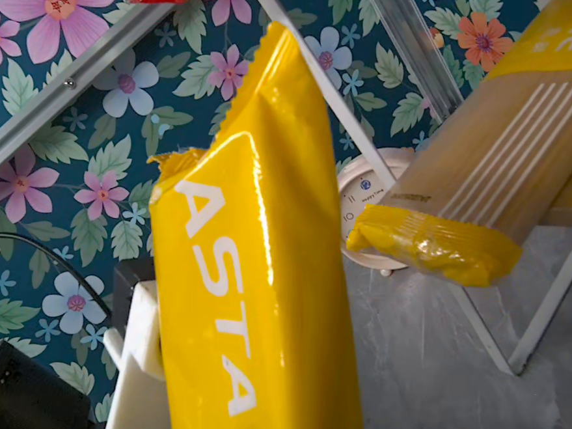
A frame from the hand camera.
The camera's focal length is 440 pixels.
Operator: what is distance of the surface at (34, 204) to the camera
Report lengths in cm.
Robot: around 56.7 cm
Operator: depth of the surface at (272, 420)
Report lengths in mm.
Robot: around 90 mm
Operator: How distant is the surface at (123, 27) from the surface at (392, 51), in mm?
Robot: around 422 mm
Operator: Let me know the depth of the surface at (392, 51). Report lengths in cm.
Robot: around 73.6 cm
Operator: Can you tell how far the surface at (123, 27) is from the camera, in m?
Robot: around 0.539 m
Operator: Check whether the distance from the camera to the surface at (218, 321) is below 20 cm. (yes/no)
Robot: yes
